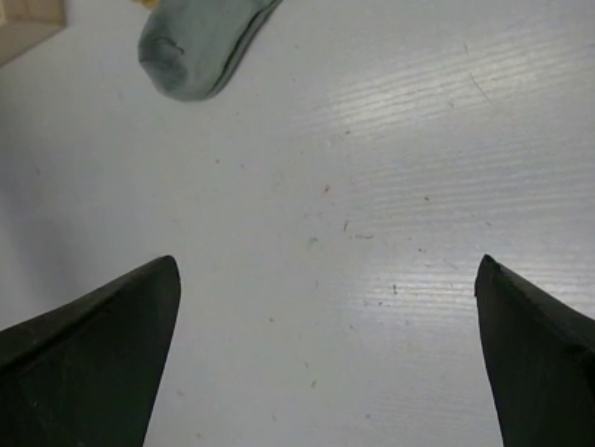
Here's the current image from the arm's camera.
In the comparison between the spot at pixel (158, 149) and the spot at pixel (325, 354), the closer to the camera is the spot at pixel (325, 354).
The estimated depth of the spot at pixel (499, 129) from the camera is 0.298 meters.
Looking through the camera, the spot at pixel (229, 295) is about 0.465 meters away.
